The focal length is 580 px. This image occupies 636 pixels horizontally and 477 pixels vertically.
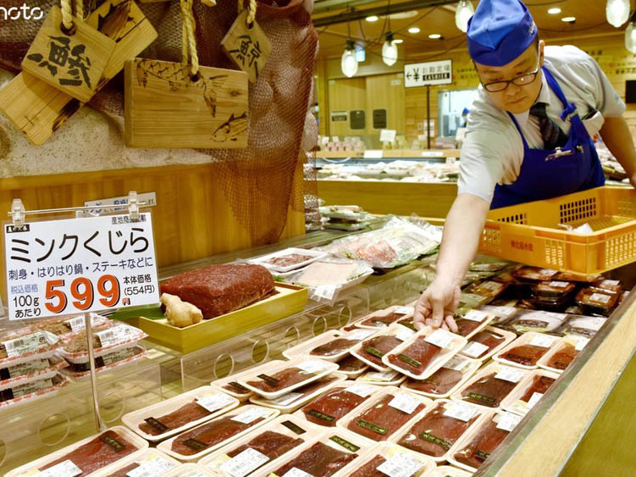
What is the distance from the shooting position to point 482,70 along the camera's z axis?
2037 millimetres

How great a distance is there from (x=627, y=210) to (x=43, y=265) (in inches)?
101

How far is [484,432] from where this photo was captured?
1.31m

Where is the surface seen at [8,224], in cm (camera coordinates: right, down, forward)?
(-61, -3, 112)

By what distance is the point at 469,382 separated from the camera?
1582mm

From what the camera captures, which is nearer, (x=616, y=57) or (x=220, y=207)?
(x=220, y=207)

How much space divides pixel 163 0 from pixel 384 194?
164 inches

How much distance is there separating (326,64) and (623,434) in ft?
44.6

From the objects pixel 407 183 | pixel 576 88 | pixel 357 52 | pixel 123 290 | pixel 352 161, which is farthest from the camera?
pixel 357 52

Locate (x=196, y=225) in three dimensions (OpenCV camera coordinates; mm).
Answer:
(-546, -57, 2566)

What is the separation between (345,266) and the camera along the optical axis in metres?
2.20

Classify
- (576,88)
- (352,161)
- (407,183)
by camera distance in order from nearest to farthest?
(576,88) < (407,183) < (352,161)

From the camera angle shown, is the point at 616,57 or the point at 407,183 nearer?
the point at 407,183

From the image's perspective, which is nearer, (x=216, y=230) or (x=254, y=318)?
(x=254, y=318)

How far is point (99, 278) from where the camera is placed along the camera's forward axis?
3.87 feet

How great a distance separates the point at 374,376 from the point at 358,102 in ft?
43.9

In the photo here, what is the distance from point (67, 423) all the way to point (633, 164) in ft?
8.45

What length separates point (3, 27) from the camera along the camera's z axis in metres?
1.77

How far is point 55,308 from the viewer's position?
1146mm

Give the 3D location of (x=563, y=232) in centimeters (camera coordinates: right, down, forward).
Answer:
(82, -2, 194)

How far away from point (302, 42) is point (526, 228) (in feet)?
4.48

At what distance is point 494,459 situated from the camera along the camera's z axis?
1.02 metres

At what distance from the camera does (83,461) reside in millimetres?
1204
